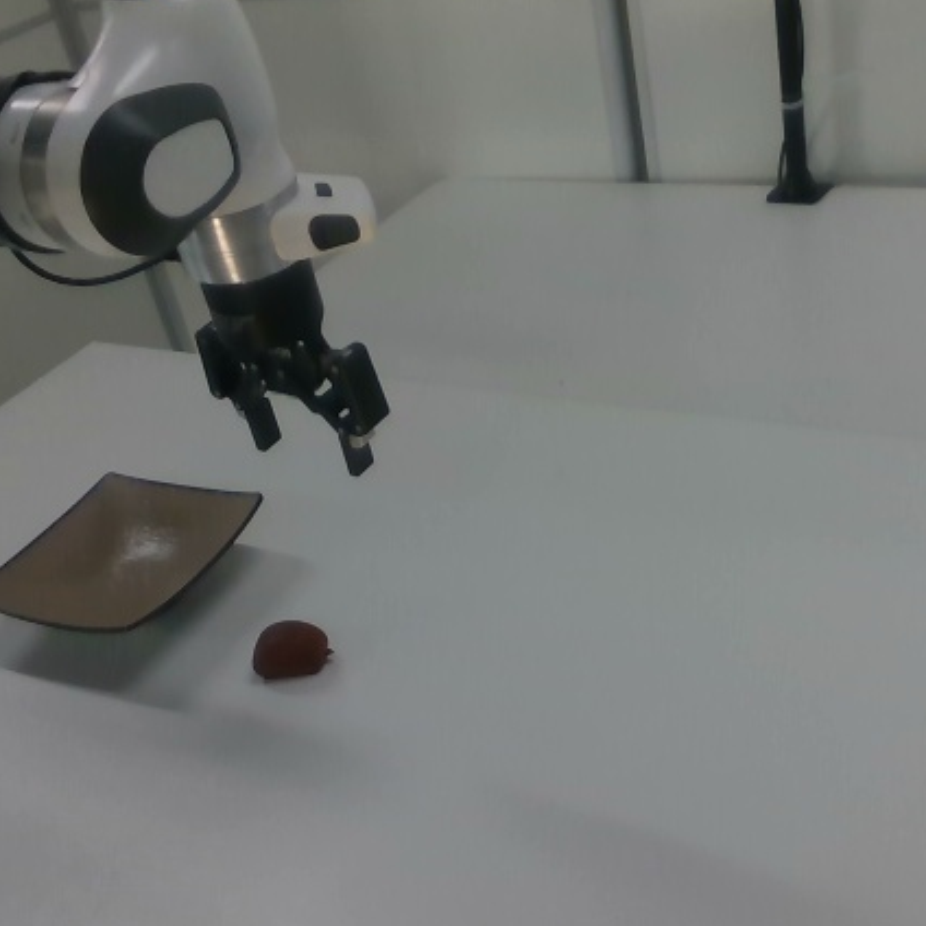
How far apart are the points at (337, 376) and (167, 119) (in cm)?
21.8
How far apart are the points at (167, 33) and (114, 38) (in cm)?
2.9
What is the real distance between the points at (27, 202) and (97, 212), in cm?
4.9
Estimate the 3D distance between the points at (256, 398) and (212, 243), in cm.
17.5
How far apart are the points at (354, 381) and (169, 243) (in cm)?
17.3
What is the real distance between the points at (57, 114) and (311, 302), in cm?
21.6
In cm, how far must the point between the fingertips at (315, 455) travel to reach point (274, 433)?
4.4
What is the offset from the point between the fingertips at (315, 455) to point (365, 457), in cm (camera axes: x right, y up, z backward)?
4.2, -0.2, 3.9
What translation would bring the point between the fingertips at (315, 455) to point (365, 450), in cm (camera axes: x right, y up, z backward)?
4.2, 0.3, 4.1
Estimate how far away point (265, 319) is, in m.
0.876
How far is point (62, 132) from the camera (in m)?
0.724
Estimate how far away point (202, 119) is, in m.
0.754
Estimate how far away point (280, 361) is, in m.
0.920
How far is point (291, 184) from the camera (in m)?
0.852
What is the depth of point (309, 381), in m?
0.918
